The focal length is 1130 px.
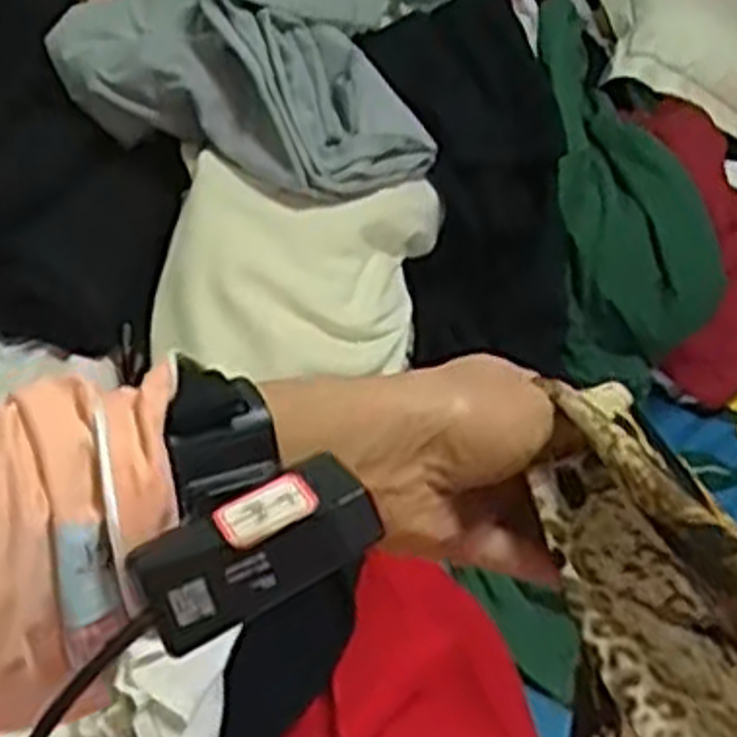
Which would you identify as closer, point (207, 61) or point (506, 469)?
point (506, 469)

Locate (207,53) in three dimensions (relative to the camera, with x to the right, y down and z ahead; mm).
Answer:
(-128, -249, 877)

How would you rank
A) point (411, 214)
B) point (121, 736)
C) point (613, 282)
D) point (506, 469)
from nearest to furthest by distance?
1. point (506, 469)
2. point (121, 736)
3. point (411, 214)
4. point (613, 282)

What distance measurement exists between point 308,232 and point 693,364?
52.9 cm

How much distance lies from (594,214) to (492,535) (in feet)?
2.160

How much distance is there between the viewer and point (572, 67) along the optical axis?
1.120 m

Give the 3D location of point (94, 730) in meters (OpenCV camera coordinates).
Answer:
(-0.197, 0.259, 0.835)

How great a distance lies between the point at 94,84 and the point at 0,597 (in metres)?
0.617

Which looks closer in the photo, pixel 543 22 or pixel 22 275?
pixel 22 275

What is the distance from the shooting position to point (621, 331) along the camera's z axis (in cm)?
107.3

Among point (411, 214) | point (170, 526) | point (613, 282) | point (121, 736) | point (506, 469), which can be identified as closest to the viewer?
point (170, 526)

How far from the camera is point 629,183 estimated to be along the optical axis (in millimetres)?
1010

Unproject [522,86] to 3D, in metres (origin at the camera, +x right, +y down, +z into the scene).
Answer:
(0.143, -0.263, 1.034)

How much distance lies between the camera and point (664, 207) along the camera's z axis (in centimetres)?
101.2

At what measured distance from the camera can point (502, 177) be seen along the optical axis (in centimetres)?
105.6

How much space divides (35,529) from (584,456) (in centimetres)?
20.6

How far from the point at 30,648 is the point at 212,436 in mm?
82

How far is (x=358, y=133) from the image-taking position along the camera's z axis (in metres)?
0.885

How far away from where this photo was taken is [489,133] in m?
1.055

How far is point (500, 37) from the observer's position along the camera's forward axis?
102.0 centimetres

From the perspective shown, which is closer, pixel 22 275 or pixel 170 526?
pixel 170 526

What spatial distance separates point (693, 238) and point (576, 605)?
687 mm

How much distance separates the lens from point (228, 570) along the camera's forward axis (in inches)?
12.78
